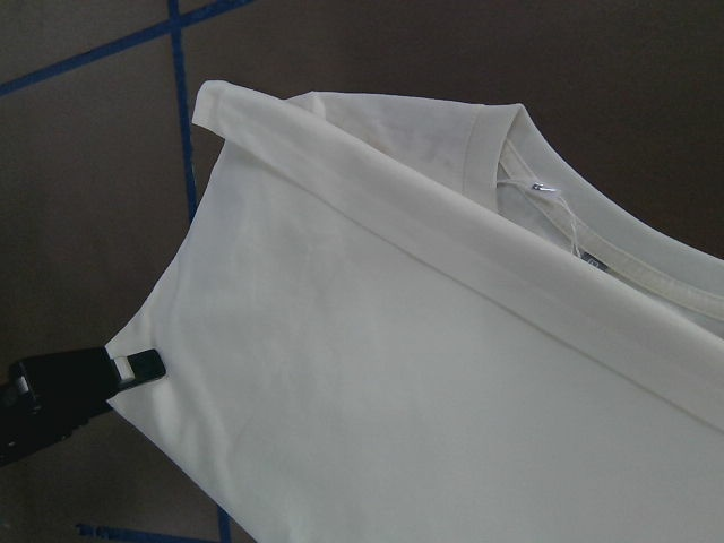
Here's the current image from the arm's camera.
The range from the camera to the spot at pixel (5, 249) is 470 mm.
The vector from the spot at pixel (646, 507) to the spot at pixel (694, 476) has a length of 29 mm.
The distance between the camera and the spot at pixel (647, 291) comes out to 273 mm.
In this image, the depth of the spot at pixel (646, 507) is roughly 276 mm.
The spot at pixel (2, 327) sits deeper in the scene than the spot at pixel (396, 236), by 150 mm.
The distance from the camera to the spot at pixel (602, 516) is 284 mm.
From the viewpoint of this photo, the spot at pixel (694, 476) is 268 mm away.
